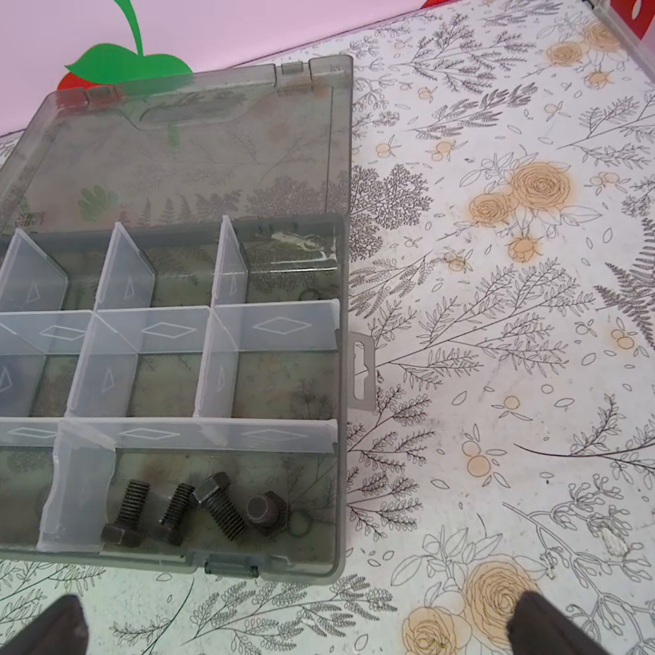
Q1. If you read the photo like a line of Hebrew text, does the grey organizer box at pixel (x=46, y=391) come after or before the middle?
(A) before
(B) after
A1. (B) after

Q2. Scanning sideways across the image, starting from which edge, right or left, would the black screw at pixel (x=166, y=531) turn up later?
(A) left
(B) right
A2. (B) right

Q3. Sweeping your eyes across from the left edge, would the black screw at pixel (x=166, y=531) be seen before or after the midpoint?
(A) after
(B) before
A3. (B) before

